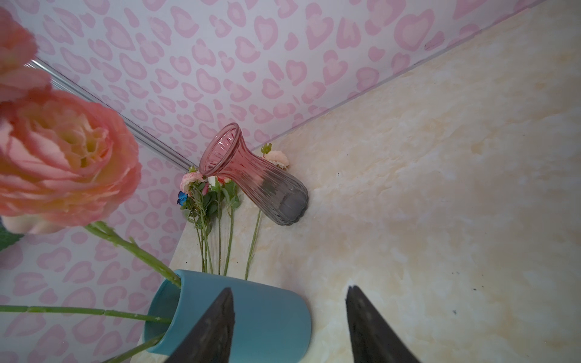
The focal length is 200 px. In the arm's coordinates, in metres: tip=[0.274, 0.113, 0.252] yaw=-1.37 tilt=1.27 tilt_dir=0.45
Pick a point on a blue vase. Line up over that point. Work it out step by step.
Blue vase: at (271, 337)
Going straight down, the gripper lands at: (413, 340)
Offset right in the picture ~ -0.144 m
Offset up in the picture ~ 0.006 m
Picture right, in the arm's axes = (cos(yaw), sin(yaw)) = (cos(-1.37), sin(-1.37)) = (0.199, -0.980)
Picture up, in the arm's axes = (-sin(yaw), cos(yaw)) = (0.980, 0.199)
Move = offset right * picture right + offset up * picture up = -0.144 * (0.199, -0.980) + 0.006 * (0.980, 0.199) = (-0.023, 0.142) m
New position = tip + move = (0.274, 0.113) + (-0.023, 0.142) = (0.251, 0.255) m
Distance to move = sqrt((-0.023)**2 + 0.142**2) = 0.144 m
Lined up already (within 0.02 m)? 0.144 >= 0.02, so no
